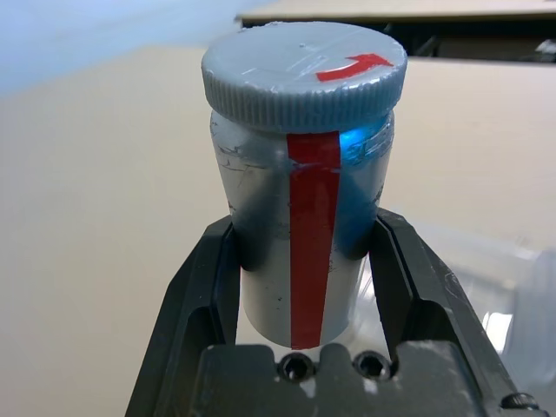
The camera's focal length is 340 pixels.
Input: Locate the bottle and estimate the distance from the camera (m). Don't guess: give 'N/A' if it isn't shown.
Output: column 261, row 199, 0.089 metres
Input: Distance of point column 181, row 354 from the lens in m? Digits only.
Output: 0.070
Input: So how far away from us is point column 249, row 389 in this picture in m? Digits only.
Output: 0.057
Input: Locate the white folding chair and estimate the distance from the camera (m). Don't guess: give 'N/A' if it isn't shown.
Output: N/A
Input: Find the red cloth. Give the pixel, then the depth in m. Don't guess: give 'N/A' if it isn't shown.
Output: N/A
